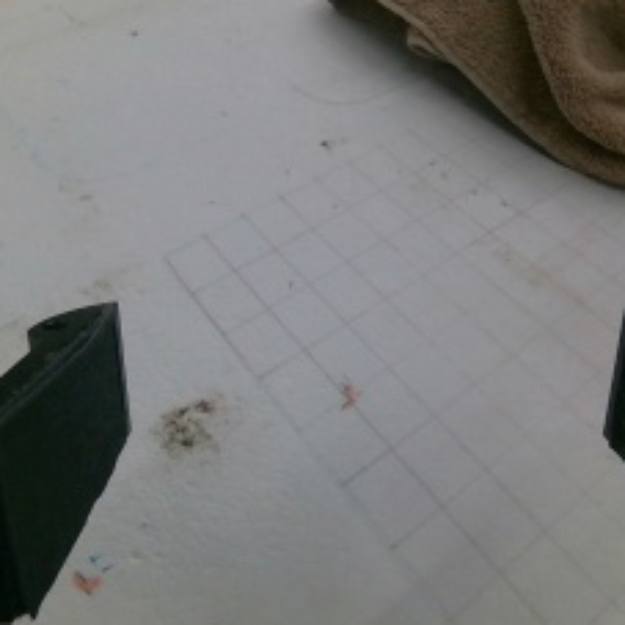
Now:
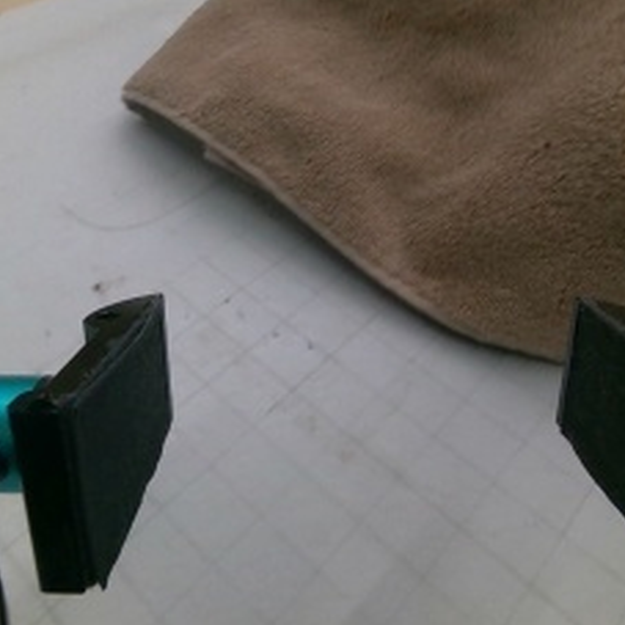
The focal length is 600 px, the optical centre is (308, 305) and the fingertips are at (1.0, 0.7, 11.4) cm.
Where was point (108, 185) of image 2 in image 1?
[327, 70]
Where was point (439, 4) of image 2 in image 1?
out of view
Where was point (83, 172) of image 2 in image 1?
[304, 57]
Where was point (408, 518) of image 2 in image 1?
[589, 333]
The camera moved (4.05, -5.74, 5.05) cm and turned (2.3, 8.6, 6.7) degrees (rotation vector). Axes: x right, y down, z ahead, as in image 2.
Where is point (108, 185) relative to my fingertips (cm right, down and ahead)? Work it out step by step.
Same point in image 1: (327, 70)
Lens distortion: small
Without the rotation = (327, 70) rotated by (-2.3, -8.6, -6.7) degrees = (211, 100)
Parallax in x = 211 - 108 = 103 px
Pixels from centre = 211 - 308 = -97 px
Depth = (focal length * move right - pixels from centre * move ahead) / parallax = (600 * 4.05 - (-97) * 5.05) / 103 = (2430 - (-489.85)) / 103 = 2919.85 / 103 = 28.3 cm
Right of the camera = (x - centre x) * depth / focal length = (108 - 308) * 28.3 / 600 = -9.4 cm
Down from the camera = (y - centre y) * depth / focal length = (185 - 305) * 28.3 / 600 = -5.7 cm
From the fingertips = (right, down, depth) - fingertips = (-9.4, -5.7, 28.3) - (1.0, 0.7, 11.4) = (-10.4, -6.4, 16.9) cm
Is that point where the fingertips would close? no
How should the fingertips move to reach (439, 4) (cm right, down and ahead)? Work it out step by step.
Same point in image 1: out of view, so can't triangulate
Depth by eye ≈ 26.7 cm
Right of the camera = (x - centre x) * depth / focal length = (439 - 308) * 26.7 / 600 = 5.8 cm
Down from the camera = (y - centre y) * depth / focal length = (4 - 305) * 26.7 / 600 = -13.4 cm
From the fingertips = (right, down, depth) - fingertips = (5.8, -13.4, 26.7) - (1.0, 0.7, 11.4) = (4.8, -14.1, 15.3) cm
Is that point where the fingertips would close? no
